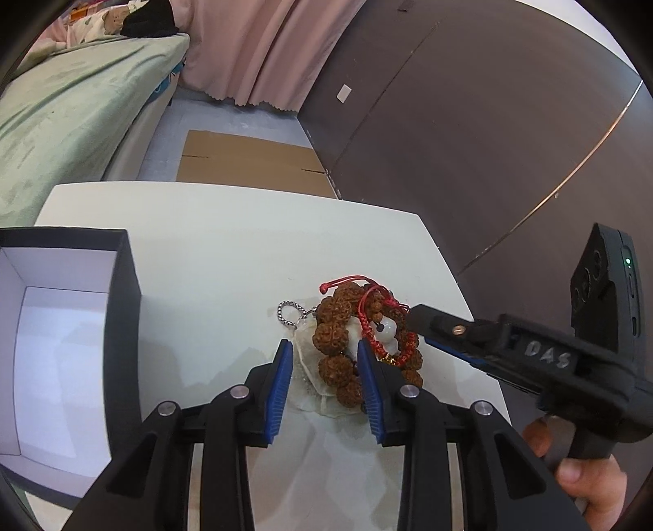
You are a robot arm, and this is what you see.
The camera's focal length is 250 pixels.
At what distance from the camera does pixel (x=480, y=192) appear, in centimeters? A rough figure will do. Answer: 55 centimeters
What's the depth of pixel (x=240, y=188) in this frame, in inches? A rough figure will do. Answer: 8 inches
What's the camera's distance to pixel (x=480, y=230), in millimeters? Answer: 563 millimeters
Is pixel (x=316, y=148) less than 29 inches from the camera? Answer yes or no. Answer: no
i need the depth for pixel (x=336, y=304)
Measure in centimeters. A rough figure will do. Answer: 14 centimeters
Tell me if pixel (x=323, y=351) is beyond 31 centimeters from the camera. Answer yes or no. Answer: no
